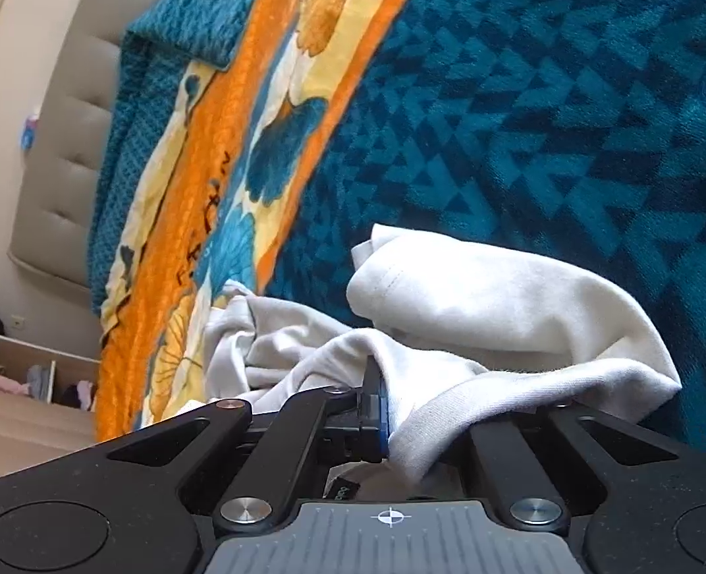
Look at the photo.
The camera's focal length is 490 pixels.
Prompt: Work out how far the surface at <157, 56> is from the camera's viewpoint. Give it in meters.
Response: 1.351m

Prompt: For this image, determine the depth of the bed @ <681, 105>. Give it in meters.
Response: 0.137m

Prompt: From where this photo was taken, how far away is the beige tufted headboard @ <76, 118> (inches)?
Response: 62.8in

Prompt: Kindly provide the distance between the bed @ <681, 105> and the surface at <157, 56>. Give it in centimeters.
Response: 156.9cm

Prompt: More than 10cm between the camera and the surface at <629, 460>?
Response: No

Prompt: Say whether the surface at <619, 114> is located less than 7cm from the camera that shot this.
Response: No

